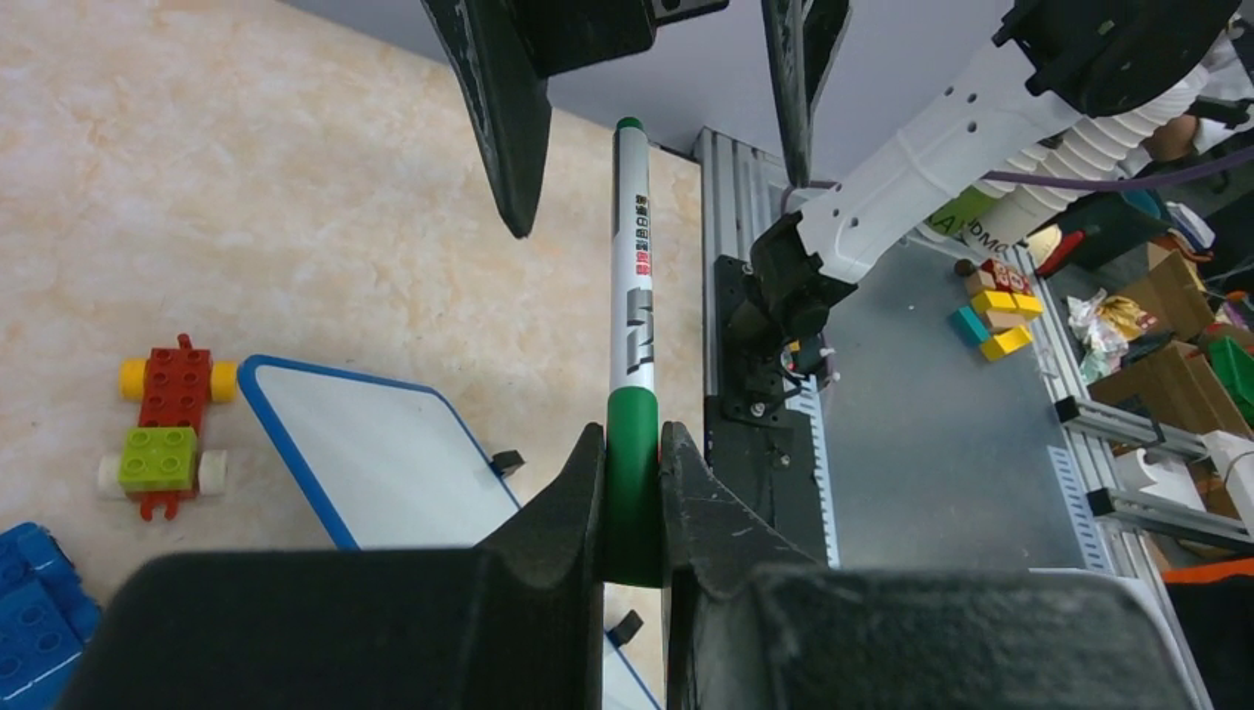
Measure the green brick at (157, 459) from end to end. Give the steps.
Actual size ≈ 3.5 cm
Edges: (157, 428), (157, 490)
Size in pixels = 490 − 428 = 62 px
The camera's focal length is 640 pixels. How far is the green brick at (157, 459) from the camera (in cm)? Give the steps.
Distance = focal length × actual size / size in pixels = 640 × 3.5 / 62 = 36.1 cm
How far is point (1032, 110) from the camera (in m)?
0.399
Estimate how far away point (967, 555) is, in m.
0.634
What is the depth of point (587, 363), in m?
0.570
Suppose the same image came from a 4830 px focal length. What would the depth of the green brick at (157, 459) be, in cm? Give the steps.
Distance = focal length × actual size / size in pixels = 4830 × 3.5 / 62 = 272.7 cm
